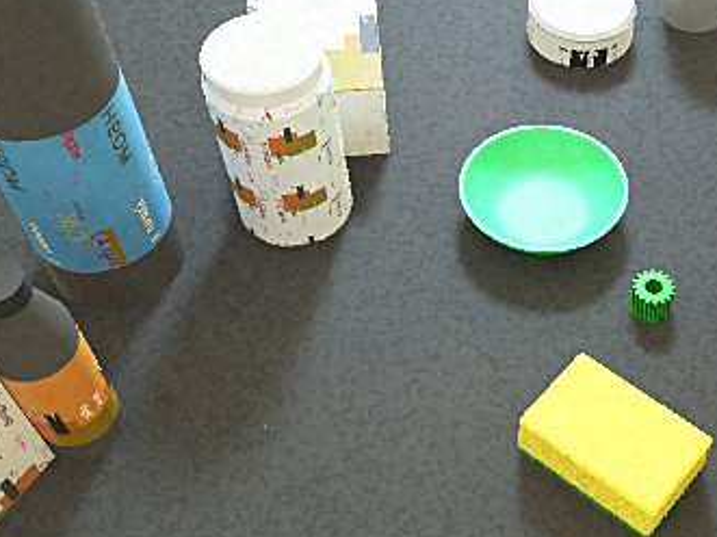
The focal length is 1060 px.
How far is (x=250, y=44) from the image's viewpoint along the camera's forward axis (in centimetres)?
66.6

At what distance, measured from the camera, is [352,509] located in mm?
626

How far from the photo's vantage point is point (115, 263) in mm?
701

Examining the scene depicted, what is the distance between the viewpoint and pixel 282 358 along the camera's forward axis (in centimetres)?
69.8

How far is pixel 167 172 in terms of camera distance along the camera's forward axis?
2.650ft

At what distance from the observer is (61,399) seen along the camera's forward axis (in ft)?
2.030

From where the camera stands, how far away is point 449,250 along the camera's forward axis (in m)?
0.739

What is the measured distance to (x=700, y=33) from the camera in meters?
0.853

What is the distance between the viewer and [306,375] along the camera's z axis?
2.255 feet
